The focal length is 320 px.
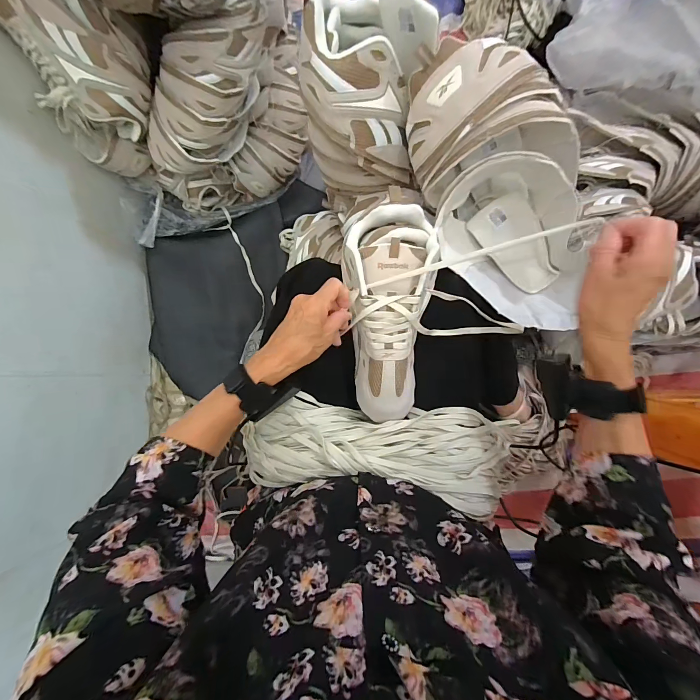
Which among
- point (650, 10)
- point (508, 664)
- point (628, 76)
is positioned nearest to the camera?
point (508, 664)

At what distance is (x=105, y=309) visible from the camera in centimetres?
67.9

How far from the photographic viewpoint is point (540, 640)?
19.6cm

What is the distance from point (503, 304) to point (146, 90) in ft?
2.245

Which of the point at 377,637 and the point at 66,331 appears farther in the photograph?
the point at 66,331

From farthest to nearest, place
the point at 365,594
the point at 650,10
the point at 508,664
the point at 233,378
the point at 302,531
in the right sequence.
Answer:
the point at 650,10 > the point at 233,378 > the point at 302,531 > the point at 365,594 > the point at 508,664

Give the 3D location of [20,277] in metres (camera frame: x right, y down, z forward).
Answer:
(-0.548, -0.121, 0.537)

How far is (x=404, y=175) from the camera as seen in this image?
1.667 feet

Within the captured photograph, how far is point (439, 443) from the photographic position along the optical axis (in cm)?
39.9

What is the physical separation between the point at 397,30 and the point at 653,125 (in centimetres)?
51.5

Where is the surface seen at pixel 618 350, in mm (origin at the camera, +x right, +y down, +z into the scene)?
(242, 0, 290)

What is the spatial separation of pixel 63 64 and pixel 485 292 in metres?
0.720

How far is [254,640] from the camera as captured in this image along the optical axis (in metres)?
0.204

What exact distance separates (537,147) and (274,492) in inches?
23.00

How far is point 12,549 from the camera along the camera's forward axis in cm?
50.8

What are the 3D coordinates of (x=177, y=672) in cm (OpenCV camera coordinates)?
(-8.8, 16.5, 16.5)

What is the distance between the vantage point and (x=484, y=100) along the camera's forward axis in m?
0.366

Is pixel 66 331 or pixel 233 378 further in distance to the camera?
pixel 66 331

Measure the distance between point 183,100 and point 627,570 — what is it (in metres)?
0.828

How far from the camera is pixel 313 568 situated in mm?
256

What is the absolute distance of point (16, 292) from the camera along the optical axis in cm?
53.1

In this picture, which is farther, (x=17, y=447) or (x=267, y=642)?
(x=17, y=447)

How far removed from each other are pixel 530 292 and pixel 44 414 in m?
0.816
